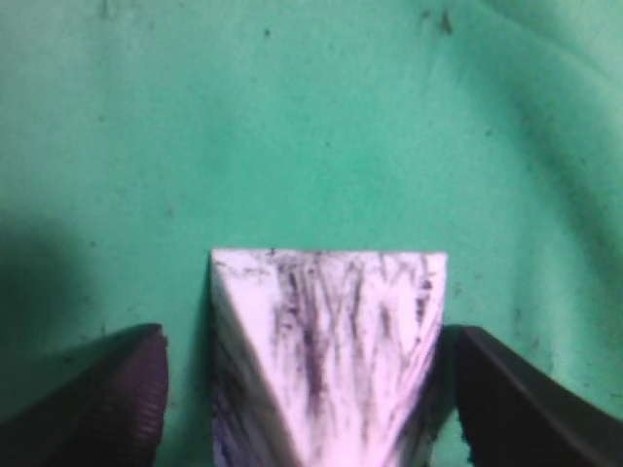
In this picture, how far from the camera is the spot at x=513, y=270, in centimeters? 12.4 cm
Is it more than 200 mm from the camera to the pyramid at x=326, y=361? nope
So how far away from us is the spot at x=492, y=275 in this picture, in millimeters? 123 mm
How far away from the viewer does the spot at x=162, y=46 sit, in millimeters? 114 mm
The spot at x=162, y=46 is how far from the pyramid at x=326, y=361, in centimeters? 8.3 cm
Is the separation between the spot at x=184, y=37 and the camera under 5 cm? nope
